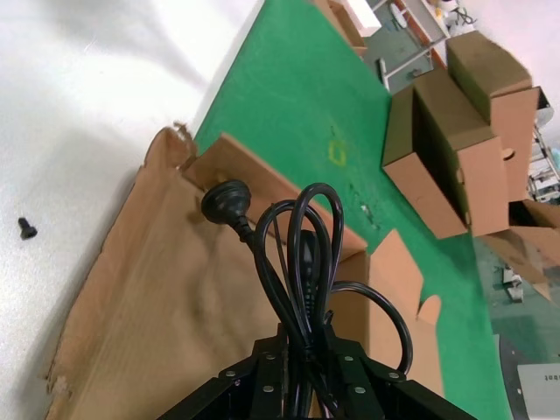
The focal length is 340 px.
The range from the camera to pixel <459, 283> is 58.5 centimeters.
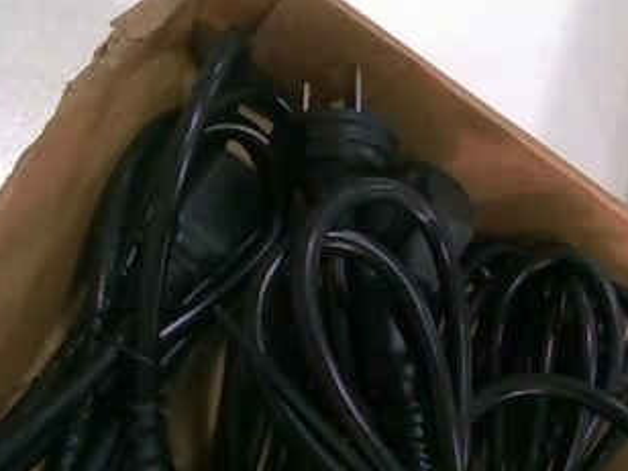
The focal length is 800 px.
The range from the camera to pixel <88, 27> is 26.6 centimeters.
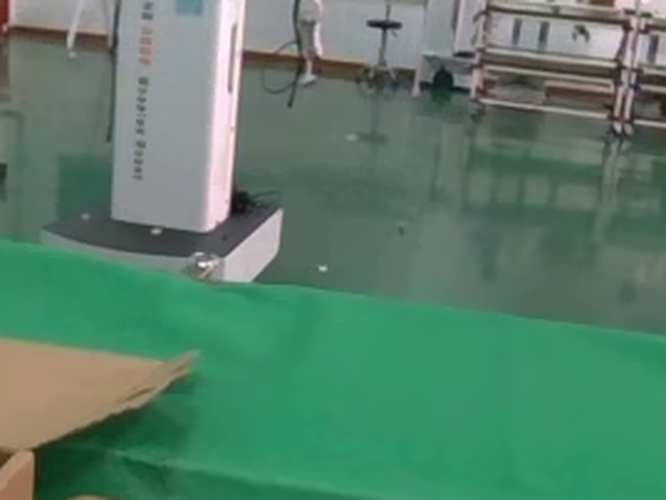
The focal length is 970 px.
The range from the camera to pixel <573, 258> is 375.3 centimeters.
